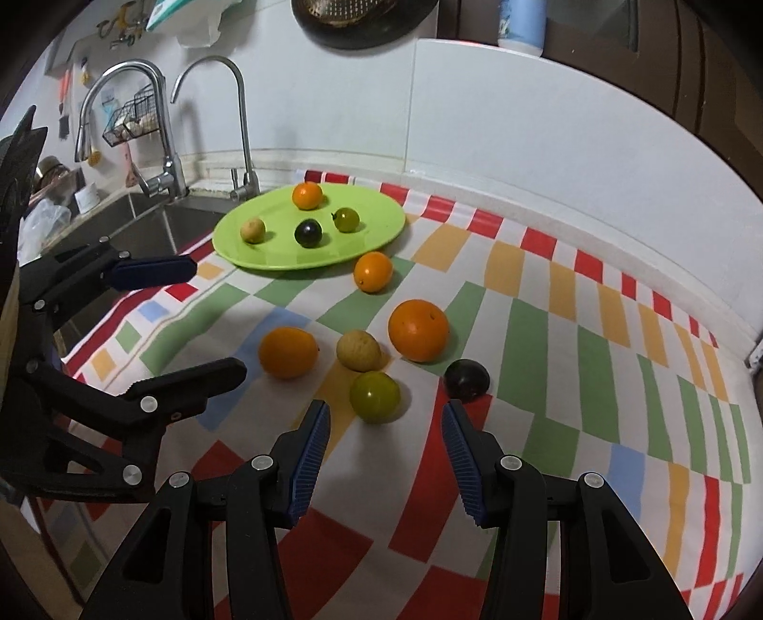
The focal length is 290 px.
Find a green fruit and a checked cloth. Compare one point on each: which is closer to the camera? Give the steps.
Green fruit: at (375, 396), depth ~ 15.3 cm
Checked cloth: at (596, 358), depth ~ 20.6 cm
Depths: 15.3 < 20.6
Closer to the camera: green fruit
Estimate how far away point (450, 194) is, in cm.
35.5
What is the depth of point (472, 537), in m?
0.116
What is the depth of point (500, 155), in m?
0.304
